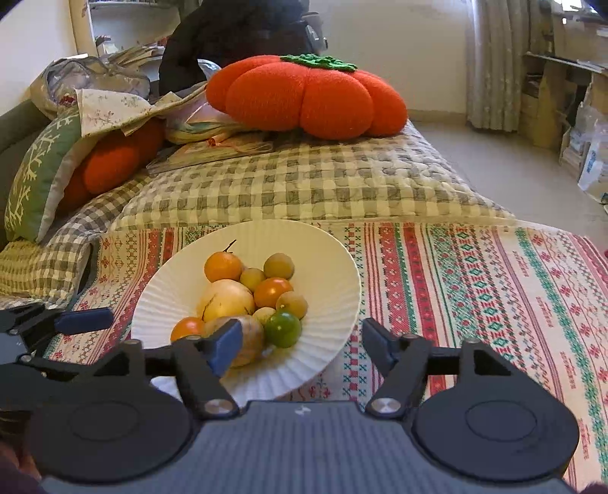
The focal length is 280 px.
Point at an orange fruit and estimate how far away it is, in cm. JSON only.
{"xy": [271, 288], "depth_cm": 24.8}
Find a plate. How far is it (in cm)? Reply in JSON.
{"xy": [326, 276], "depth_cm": 25.3}
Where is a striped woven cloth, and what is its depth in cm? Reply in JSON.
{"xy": [531, 290], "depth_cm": 23.0}
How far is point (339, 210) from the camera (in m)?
0.33
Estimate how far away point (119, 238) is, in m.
0.36
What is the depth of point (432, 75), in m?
1.60
